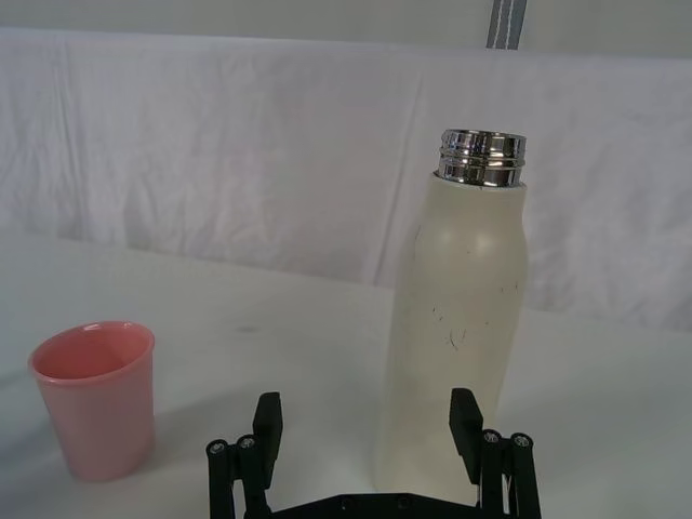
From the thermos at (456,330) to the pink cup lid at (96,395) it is 0.202 m.
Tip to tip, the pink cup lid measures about 0.099 m.
